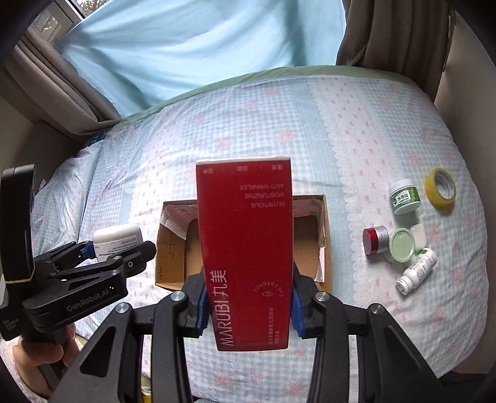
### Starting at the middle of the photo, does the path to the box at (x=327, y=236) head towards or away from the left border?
away from

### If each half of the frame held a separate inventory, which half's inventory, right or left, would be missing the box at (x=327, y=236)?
left

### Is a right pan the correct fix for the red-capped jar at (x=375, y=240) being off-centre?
yes

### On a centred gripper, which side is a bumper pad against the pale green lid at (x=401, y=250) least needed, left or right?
left

